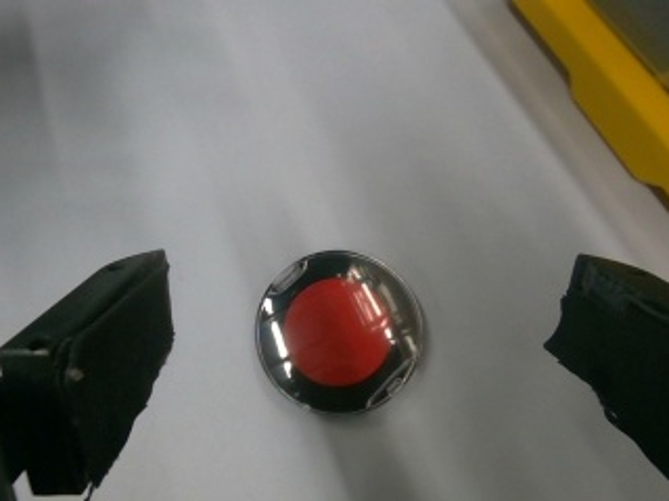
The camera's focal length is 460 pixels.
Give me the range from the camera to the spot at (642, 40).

~18.3 cm.

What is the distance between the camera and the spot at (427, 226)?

~19.1 cm.

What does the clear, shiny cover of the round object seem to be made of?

Clear plastic or glass

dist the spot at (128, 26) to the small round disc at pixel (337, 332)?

~20.1 cm.

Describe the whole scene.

A round, shiny object with a red circle on a dark background sits on a pale surface. Dark gripper fingers reach in from the left and right sides. Part of a yellow object shows in the top right corner.

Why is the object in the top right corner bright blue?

The object in the top right corner is actually yellow, not blue.

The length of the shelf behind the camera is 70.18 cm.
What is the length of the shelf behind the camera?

70.18 cm

